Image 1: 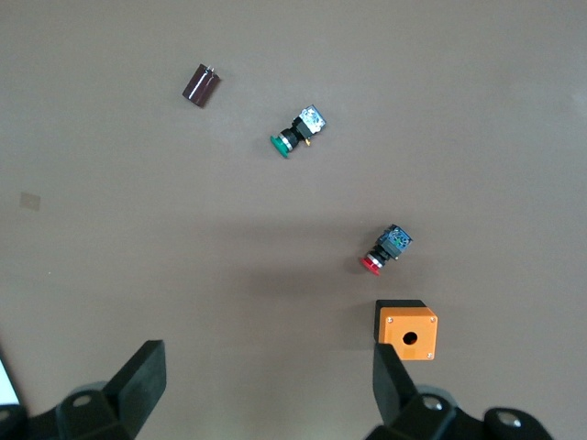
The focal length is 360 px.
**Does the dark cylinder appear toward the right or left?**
left

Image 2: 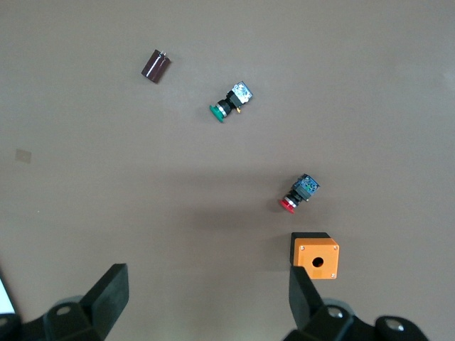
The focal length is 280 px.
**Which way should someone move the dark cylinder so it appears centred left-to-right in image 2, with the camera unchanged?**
right

